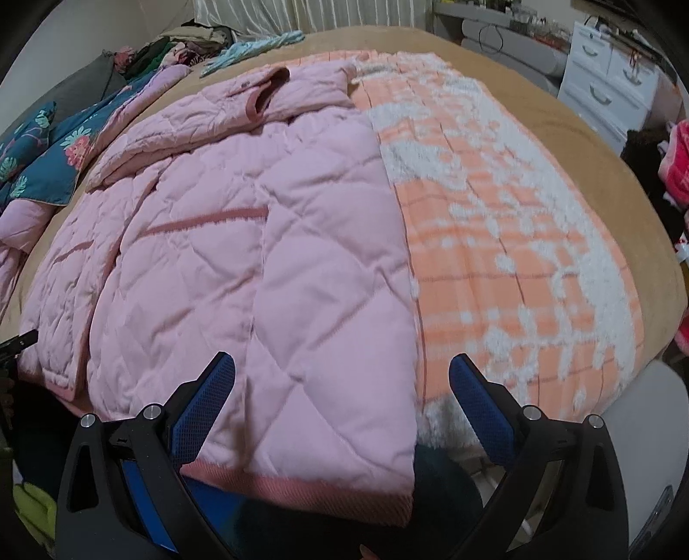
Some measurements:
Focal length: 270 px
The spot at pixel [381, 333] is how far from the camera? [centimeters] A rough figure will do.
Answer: Roughly 12 cm from the viewpoint.
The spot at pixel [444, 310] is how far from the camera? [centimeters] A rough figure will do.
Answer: It's roughly 16 cm from the lens.
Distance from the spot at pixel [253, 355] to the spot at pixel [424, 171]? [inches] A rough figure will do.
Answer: approx 8 in
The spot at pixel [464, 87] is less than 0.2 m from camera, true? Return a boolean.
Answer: false
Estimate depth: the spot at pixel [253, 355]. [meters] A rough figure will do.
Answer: Roughly 0.13 m from the viewpoint.
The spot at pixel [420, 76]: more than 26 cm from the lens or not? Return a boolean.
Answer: true
